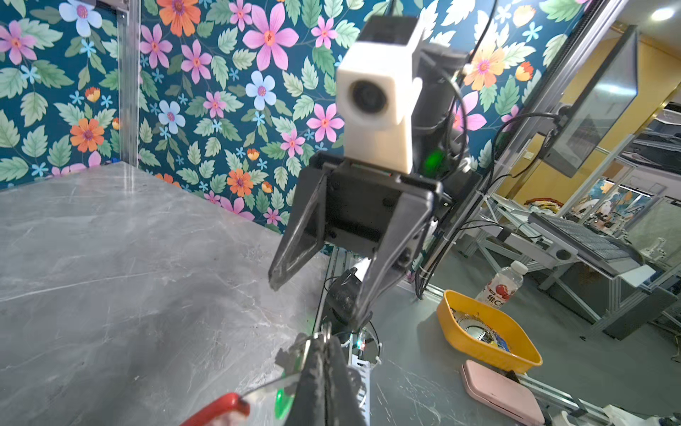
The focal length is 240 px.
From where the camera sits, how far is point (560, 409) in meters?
0.57

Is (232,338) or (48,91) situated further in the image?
(48,91)

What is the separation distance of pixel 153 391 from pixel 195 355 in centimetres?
6.4

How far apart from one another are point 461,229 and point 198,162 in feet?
2.66

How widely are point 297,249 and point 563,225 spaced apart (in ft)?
1.98

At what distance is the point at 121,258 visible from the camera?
47.5cm

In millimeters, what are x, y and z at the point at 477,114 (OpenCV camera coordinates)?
(369, -231, 582)

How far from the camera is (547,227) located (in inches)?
17.82

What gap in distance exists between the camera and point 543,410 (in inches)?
21.41

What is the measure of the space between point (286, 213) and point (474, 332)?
0.64 m

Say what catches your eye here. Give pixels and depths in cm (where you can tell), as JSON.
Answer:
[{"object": "bottle", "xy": [503, 284], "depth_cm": 72.1}, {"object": "pink case", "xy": [501, 391], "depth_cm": 51.7}, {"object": "yellow bin", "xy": [486, 339]}, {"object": "hoop", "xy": [265, 387]}]

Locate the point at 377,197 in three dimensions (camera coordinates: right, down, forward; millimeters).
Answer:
(37, -12, 172)

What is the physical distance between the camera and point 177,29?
622 mm

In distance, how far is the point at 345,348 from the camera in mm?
467

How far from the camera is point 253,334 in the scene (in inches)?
17.82

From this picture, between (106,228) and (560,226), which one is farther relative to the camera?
(106,228)

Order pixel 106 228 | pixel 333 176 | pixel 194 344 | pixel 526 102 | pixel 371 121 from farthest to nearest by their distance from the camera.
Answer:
1. pixel 526 102
2. pixel 106 228
3. pixel 194 344
4. pixel 333 176
5. pixel 371 121

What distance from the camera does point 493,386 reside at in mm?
519
